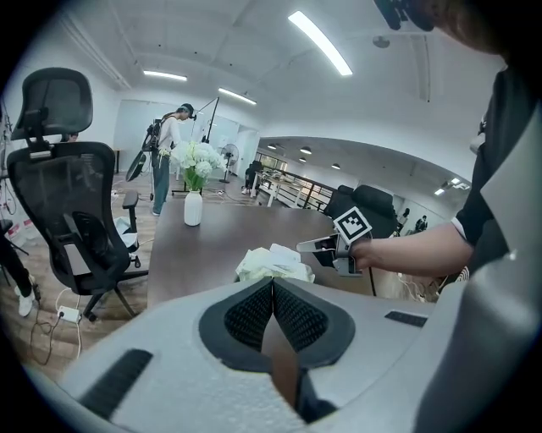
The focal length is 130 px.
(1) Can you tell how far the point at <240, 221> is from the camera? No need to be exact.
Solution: about 0.57 m
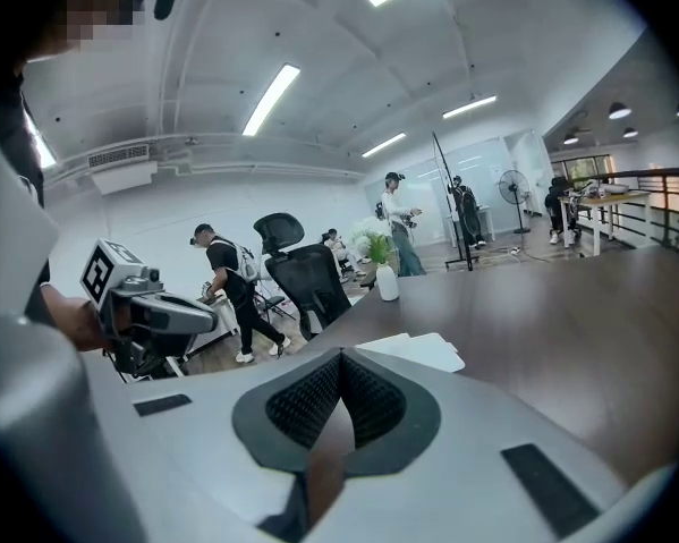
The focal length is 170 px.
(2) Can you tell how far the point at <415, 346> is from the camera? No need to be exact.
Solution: about 0.25 m
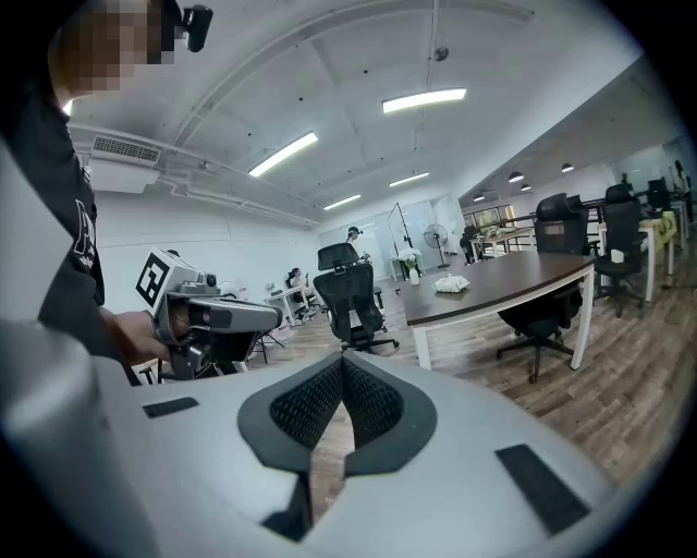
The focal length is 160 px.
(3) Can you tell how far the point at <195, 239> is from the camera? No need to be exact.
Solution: about 2.30 m
